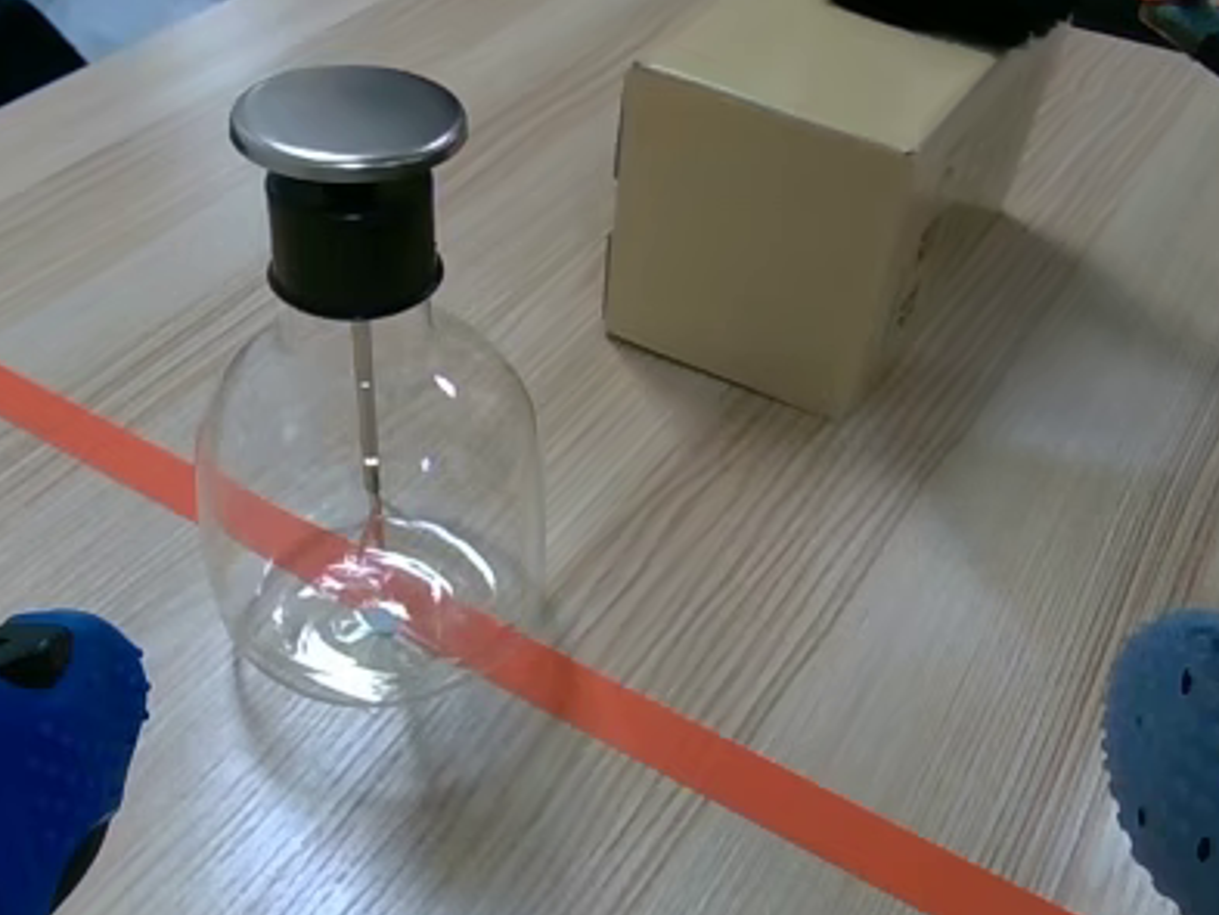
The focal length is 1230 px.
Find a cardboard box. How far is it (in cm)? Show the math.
Position in the image: (814, 153)
Endpoints: (674, 358), (884, 25)
Size in pixels = sqrt((884 - 674)^2 + (358 - 25)^2) = 394 px
Physical size: about 12.8 cm
Depth = focal length * physical size / size in pixels = 1230 * 12.8 / 394 = 40.0 cm
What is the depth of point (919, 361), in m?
0.454
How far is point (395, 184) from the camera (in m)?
0.251
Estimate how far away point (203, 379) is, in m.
0.440
